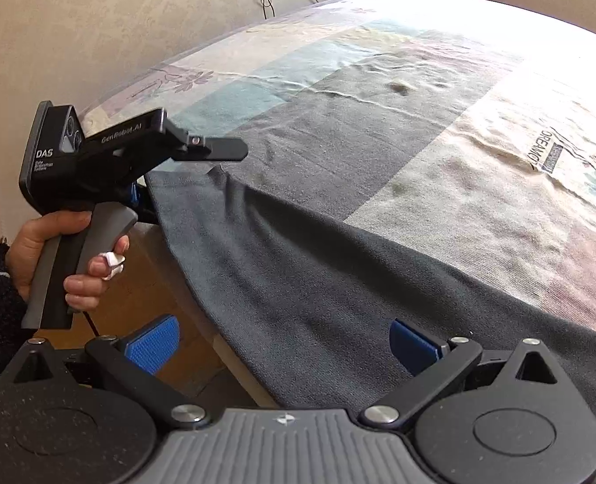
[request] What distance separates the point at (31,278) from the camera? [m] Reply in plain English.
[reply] The camera is 0.191 meters from the point at (31,278).
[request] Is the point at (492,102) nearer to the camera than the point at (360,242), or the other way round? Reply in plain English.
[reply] The point at (360,242) is in front.
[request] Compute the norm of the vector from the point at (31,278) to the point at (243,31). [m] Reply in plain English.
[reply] roughly 1.026 meters
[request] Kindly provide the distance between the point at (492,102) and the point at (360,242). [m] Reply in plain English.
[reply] Estimated: 0.317 meters.
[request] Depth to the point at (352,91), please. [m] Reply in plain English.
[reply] Roughly 0.438 meters.
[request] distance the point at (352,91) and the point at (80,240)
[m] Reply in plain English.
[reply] That's roughly 0.399 meters.
